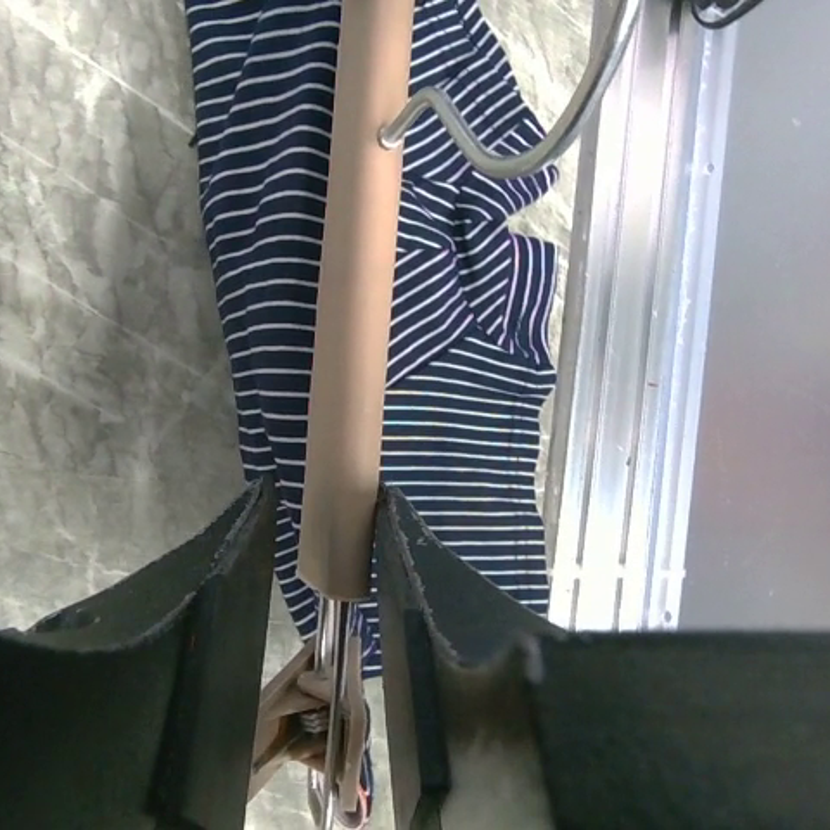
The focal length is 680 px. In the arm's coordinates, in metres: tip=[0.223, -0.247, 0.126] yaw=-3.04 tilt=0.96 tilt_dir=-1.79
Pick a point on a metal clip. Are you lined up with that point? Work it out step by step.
Metal clip: at (331, 737)
Spot straight below the gripper: (326, 499)
Offset right in the image ≈ 0.006 m
Offset up in the image ≈ -0.058 m
Image right, in the arm's axes = (cos(yaw), sin(yaw)) = (cos(-3.04), sin(-3.04)) = (-0.995, -0.101)
Image up, in the arm's axes = (-sin(yaw), cos(yaw)) = (0.101, -0.995)
Move = offset right × image right + offset up × image up = 0.006 × (-0.995, -0.101) + (-0.058) × (0.101, -0.995) = (-0.012, 0.057) m
Goal = tip + move = (0.223, -0.247) + (-0.012, 0.057) = (0.211, -0.190) m
Distance to move = √((-0.012)² + 0.057²) = 0.058 m
Lined up (within 0.02 m)? 0.058 ≥ 0.02, so no
